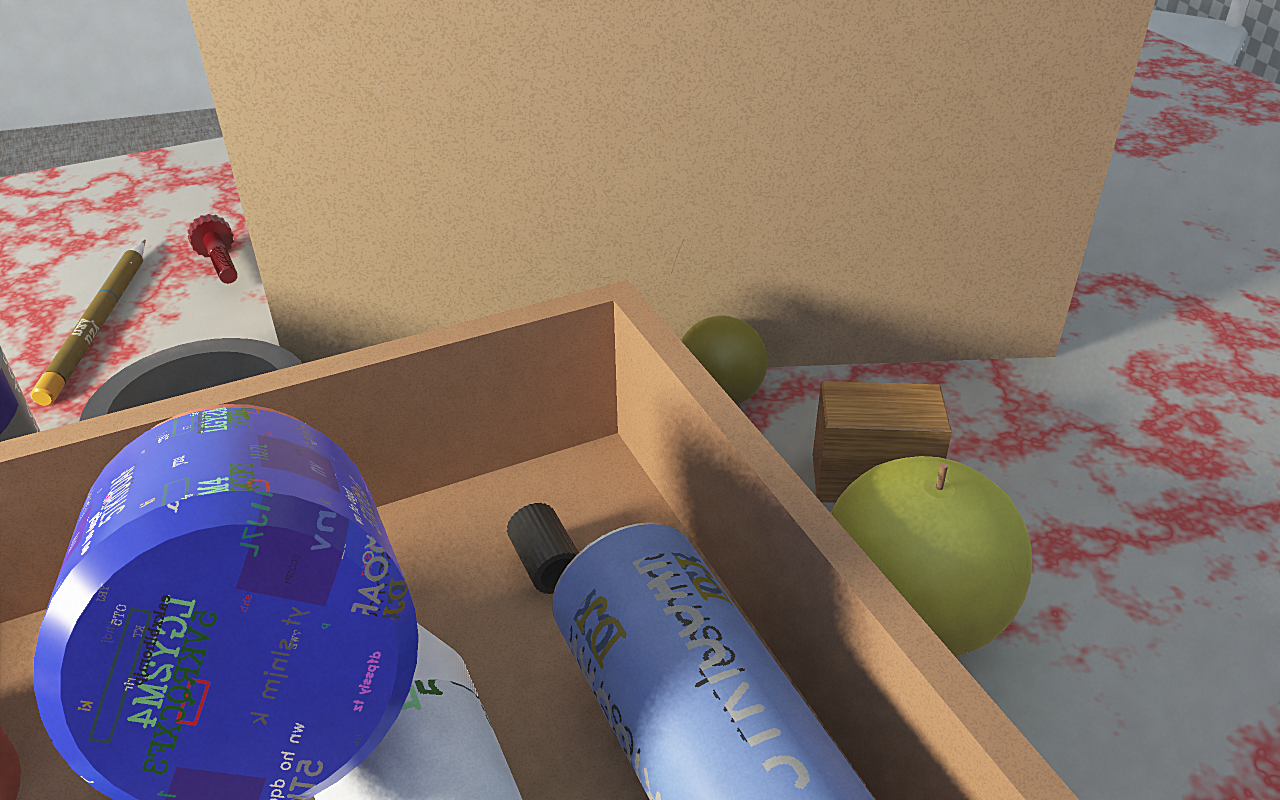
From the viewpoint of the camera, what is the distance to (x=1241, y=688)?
1.256 feet

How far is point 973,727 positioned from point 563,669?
0.513ft

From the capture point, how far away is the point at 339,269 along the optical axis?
490 mm

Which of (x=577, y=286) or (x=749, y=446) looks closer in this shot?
(x=749, y=446)

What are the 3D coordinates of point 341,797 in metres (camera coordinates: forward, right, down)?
(0.299, -0.083, 0.110)

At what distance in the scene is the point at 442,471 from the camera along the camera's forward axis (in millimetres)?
461

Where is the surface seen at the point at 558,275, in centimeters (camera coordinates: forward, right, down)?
(49.7, -3.8, -5.7)

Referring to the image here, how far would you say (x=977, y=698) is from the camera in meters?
0.29

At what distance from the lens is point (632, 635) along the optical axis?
32.3 cm

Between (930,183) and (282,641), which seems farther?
(930,183)

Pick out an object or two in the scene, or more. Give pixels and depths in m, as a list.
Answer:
- pen [87,327]: 0.554 m
- jar [225,616]: 0.249 m

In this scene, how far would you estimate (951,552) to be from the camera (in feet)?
1.16

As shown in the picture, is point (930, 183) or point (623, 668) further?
point (930, 183)

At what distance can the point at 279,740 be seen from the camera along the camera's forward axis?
0.26m

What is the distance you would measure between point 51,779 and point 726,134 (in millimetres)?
347

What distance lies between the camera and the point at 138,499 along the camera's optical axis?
0.26 meters

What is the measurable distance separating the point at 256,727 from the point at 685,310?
304mm

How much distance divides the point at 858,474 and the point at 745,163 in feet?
0.47
